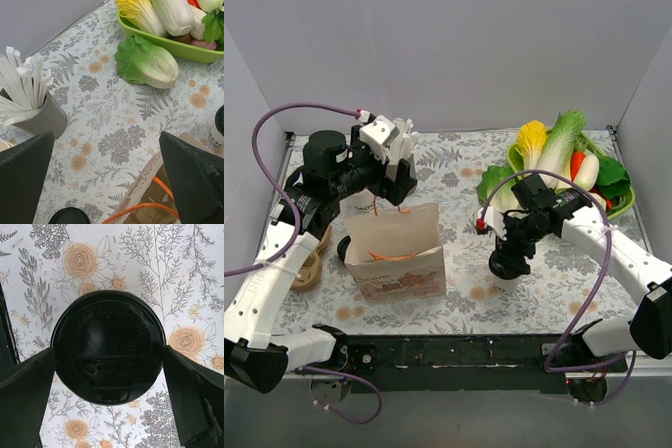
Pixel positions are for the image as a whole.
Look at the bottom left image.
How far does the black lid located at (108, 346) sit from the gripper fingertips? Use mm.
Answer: 4 mm.
